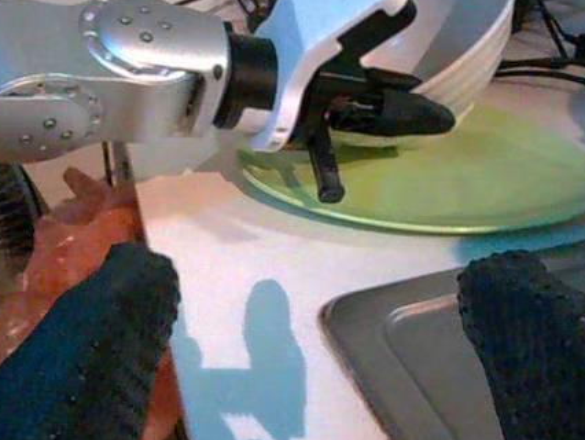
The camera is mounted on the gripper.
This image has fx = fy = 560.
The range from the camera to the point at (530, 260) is 92 mm.
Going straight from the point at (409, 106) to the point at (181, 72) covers 124 mm.
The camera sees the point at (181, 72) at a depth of 242 mm.
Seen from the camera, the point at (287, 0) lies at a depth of 255 mm.
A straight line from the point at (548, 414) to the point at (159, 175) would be 338 mm long.
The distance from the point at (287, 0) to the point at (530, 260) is 201 mm.
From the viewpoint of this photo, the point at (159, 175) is 382 mm away.
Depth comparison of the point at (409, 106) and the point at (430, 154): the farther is the point at (430, 154).
